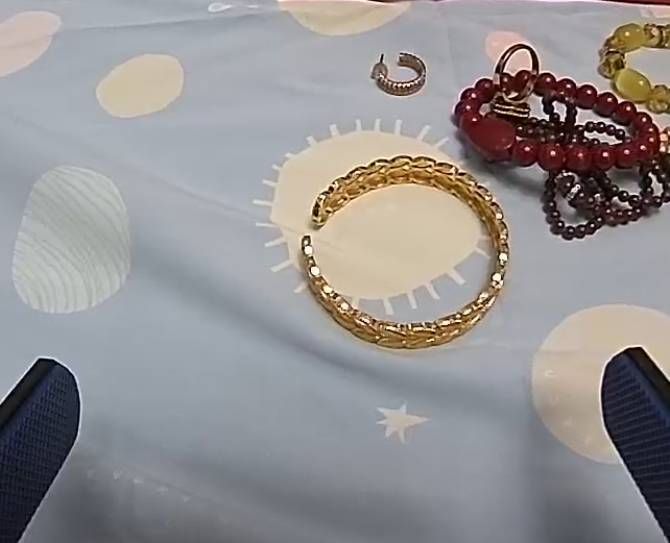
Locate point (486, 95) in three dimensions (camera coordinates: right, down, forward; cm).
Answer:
(5.1, -5.8, 20.6)

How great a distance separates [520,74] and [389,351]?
0.362 ft

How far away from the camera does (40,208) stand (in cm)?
19.4

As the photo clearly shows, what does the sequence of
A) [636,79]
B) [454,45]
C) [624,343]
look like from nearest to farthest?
[624,343]
[636,79]
[454,45]

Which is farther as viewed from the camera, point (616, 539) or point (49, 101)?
point (49, 101)

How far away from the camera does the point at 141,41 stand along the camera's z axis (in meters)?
0.239

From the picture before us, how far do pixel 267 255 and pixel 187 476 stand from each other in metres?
0.066

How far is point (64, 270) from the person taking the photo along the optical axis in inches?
7.15

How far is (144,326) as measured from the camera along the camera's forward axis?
0.559ft

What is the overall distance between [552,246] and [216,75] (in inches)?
5.22

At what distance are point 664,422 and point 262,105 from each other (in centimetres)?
16.6

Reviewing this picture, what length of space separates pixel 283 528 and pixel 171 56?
176 mm

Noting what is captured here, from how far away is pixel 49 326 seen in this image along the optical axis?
17.1 centimetres

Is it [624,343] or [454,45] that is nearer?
[624,343]

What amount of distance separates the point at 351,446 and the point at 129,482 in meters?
0.054

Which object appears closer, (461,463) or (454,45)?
(461,463)

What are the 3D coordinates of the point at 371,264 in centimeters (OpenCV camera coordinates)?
(1.0, -0.2, 17.7)

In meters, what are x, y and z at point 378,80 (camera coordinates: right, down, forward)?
(0.015, -0.066, 0.214)

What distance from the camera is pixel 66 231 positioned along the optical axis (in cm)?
18.9

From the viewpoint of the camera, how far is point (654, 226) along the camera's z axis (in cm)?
17.5

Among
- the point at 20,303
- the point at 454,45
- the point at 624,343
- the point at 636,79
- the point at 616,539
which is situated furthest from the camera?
the point at 454,45

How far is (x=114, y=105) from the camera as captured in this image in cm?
22.0

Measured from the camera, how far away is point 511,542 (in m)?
0.133
